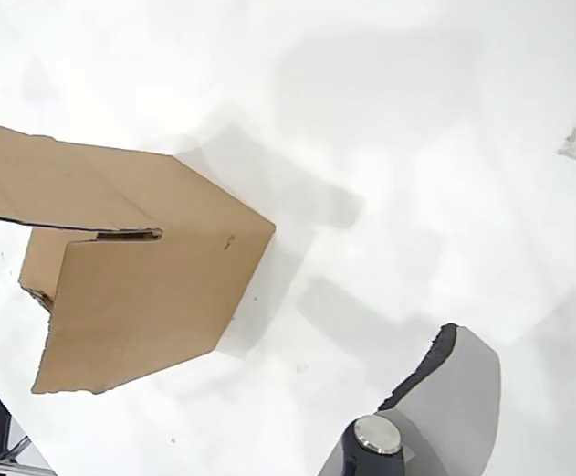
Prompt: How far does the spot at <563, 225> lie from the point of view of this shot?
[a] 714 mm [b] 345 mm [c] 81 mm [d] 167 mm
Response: d

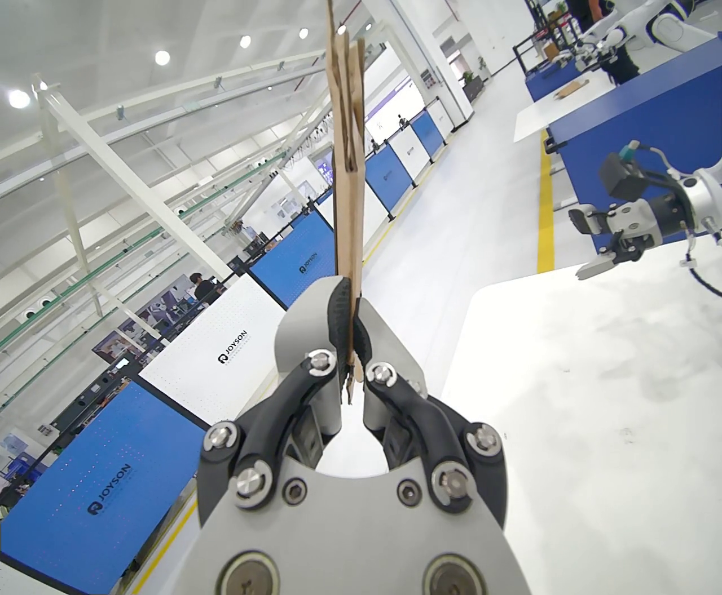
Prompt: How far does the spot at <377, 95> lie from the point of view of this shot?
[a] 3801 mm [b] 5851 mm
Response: b

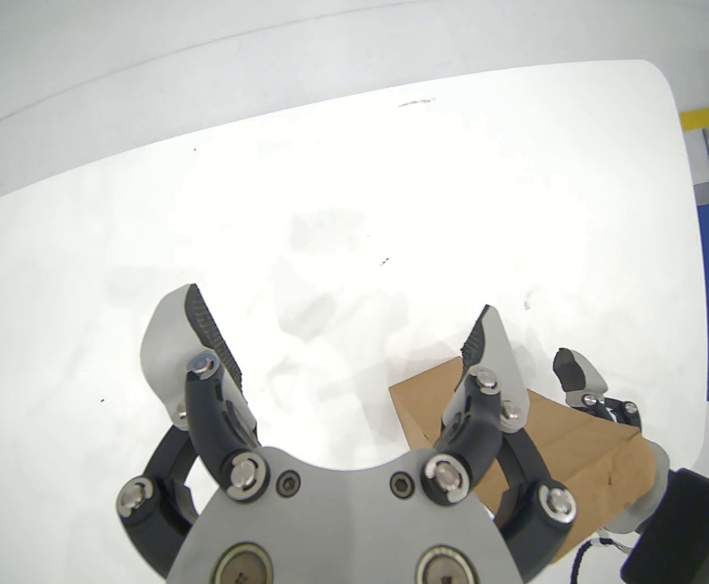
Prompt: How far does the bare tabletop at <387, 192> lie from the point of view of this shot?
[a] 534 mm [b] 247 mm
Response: b

